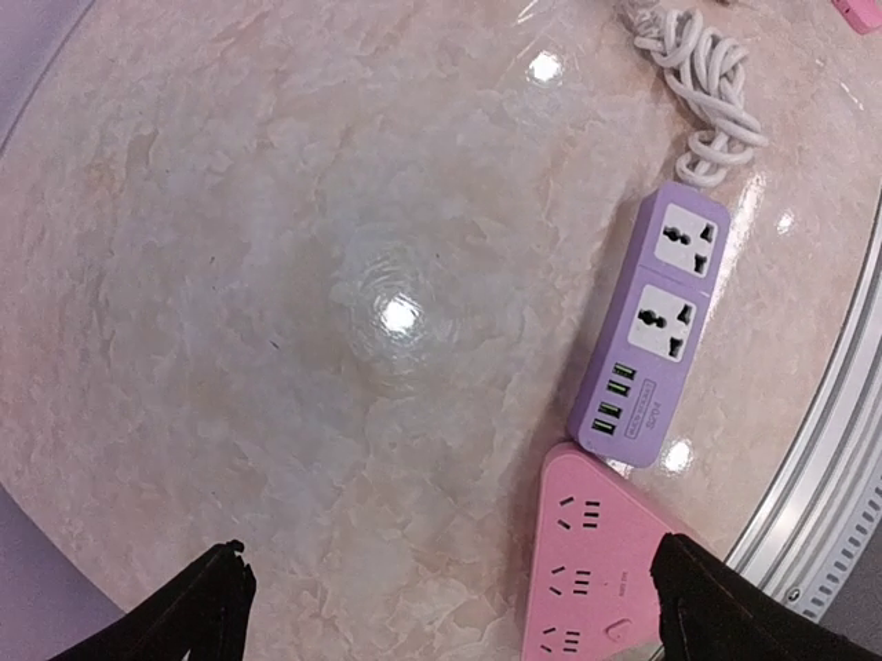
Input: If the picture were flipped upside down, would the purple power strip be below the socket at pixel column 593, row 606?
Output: Yes.
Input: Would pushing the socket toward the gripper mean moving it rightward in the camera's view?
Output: No.
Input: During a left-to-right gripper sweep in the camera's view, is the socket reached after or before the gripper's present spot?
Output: After.
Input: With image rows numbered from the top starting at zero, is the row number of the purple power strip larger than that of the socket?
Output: No.
